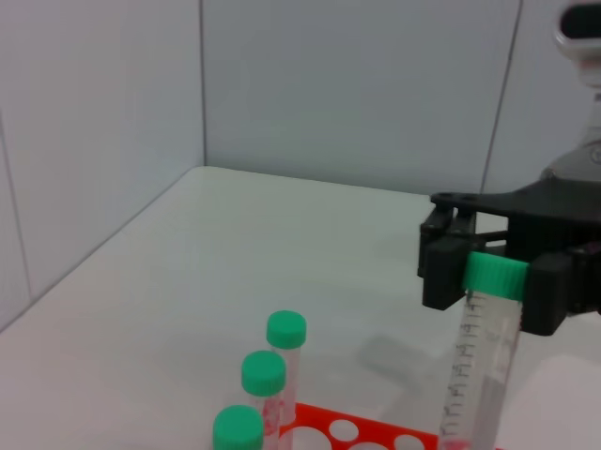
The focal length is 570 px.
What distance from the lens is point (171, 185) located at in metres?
0.705

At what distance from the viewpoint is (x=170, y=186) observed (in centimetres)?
70.3

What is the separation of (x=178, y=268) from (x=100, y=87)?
17.9 cm

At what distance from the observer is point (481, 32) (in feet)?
2.123

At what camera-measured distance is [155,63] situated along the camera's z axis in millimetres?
606

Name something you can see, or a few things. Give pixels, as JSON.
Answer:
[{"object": "tube", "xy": [484, 367]}]

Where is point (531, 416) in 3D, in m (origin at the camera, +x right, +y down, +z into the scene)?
(0.169, 0.135, 0.410)

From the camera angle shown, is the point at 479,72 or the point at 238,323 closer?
the point at 238,323

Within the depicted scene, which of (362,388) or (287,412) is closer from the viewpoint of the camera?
(287,412)

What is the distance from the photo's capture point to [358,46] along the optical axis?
0.678m

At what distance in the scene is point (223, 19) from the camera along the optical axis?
27.22 inches

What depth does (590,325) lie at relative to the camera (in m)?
0.515

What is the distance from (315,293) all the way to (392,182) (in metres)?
0.277

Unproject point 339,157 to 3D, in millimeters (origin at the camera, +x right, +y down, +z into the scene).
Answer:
(59, -92, 746)

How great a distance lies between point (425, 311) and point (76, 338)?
295 millimetres

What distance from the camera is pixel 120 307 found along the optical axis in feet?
1.595

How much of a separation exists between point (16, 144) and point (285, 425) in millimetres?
287
